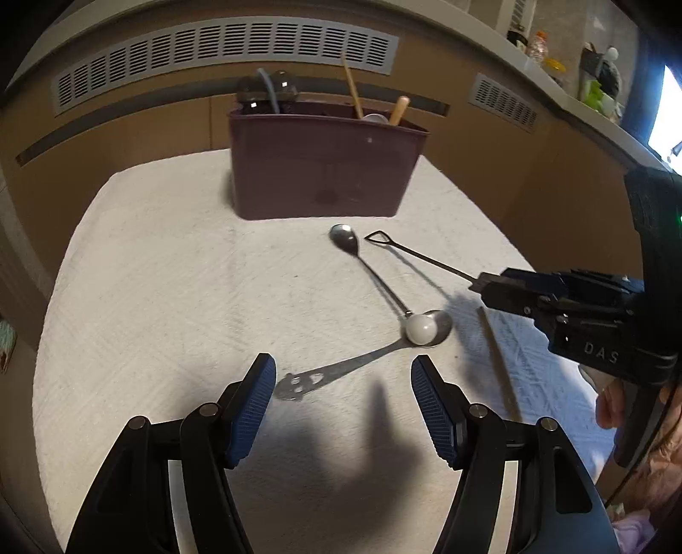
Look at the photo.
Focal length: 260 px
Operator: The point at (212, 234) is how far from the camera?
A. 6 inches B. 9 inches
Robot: B
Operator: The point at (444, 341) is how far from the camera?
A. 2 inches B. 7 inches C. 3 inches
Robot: B
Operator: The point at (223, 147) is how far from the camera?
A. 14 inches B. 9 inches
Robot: A
